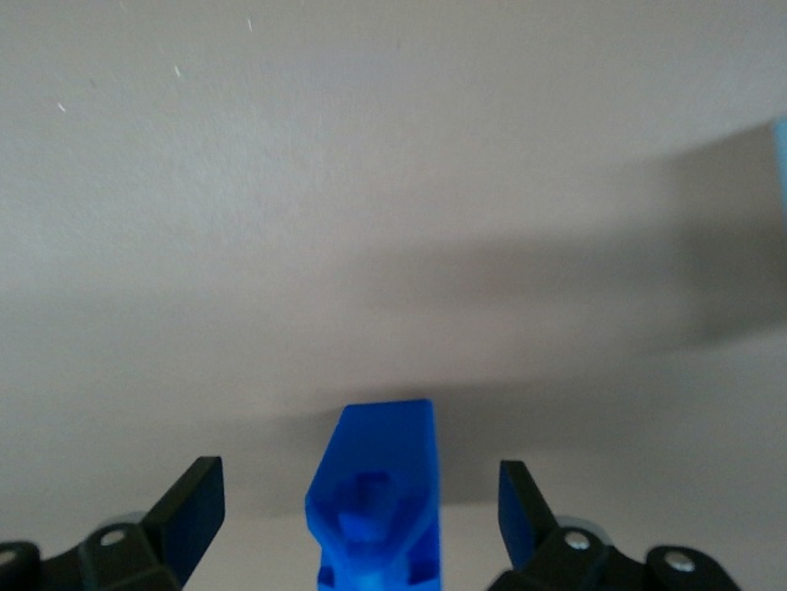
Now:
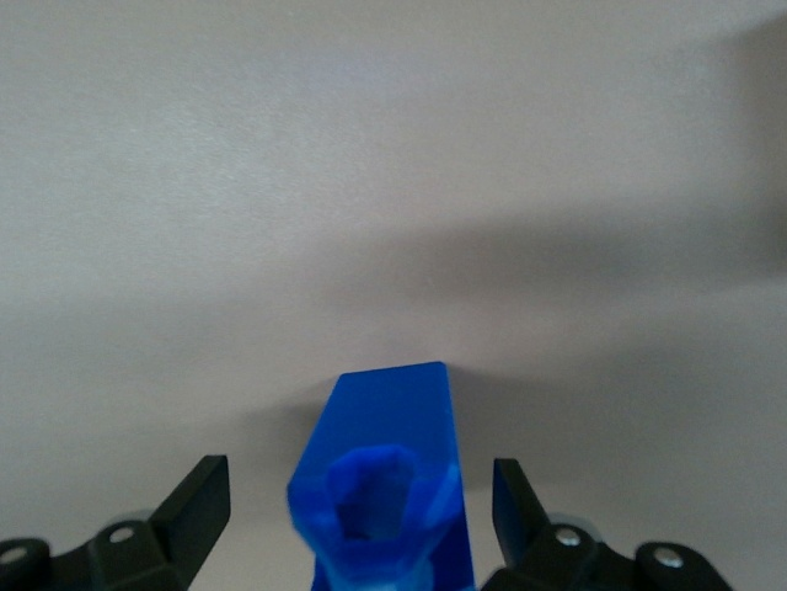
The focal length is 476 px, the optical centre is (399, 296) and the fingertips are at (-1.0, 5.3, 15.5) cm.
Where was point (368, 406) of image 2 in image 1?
[370, 432]
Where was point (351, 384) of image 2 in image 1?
[354, 416]
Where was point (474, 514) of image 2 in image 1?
[451, 522]
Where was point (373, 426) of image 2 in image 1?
[373, 450]
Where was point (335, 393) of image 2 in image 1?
[341, 422]
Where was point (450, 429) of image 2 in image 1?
[431, 456]
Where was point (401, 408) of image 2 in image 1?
[395, 436]
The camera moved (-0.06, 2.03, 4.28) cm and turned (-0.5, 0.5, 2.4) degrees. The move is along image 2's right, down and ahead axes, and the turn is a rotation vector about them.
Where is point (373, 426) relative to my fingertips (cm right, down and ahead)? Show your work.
Same point in image 1: (373, 450)
Lens distortion: small
Without the rotation = (373, 450) rotated by (0.5, -0.5, -2.4) degrees = (375, 447)
Disparity in y = 447 − 426 = 21 px
Pixels from centre = 447 − 296 = 151 px
Depth = (focal length × move down − pixels from centre × move ahead) / disparity = (476 × 2.03 − 151 × 4.28) / 21 = (966.28 − 646.28) / 21 = 320 / 21 = 15.2 cm
Right of the camera = (x − centre x) × depth / focal length = (373 − 399) × 15.2 / 476 = -0.8 cm
Down from the camera = (y − centre y) × depth / focal length = (426 − 296) × 15.2 / 476 = 4.2 cm
Offset = (right, down, depth) − fingertips = (-0.8, 4.2, 15.2) − (-1.0, 5.3, 15.5) = (0.2, -1.1, -0.3) cm
Between the fingers? maybe
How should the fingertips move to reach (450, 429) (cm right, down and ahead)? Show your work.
Same point in image 1: (431, 456)
Lens distortion: small
Without the rotation = (431, 456) rotated by (0.5, -0.5, -2.4) degrees = (433, 450)
Disparity in y = 450 − 429 = 21 px
Pixels from centre = 450 − 296 = 154 px
Depth = (focal length × move down − pixels from centre × move ahead) / disparity = (476 × 2.03 − 154 × 4.28) / 21 = (966.28 − 659.12) / 21 = 307.16 / 21 = 14.6 cm
Right of the camera = (x − centre x) × depth / focal length = (450 − 399) × 14.6 / 476 = 1.6 cm
Down from the camera = (y − centre y) × depth / focal length = (429 − 296) × 14.6 / 476 = 4.1 cm
Offset = (right, down, depth) − fingertips = (1.6, 4.1, 14.6) − (-1.0, 5.3, 15.5) = (2.6, -1.2, -0.9) cm
Between the fingers? maybe
